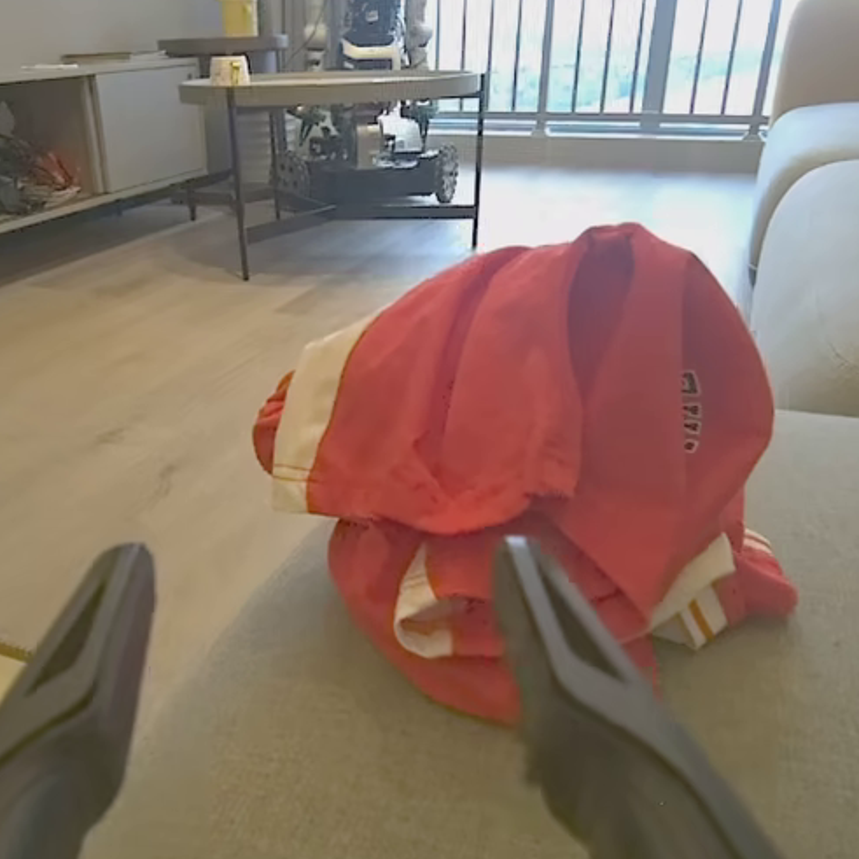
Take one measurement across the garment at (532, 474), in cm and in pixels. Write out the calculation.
Physical span ~ 17.0 cm
Edge pixels: (330, 554), (769, 381)
Span in the image = sqrt((769 - 330)**2 + (554 - 381)**2) = 472 px
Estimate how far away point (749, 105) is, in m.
3.281
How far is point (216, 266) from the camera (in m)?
2.374
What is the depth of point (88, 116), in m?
2.384
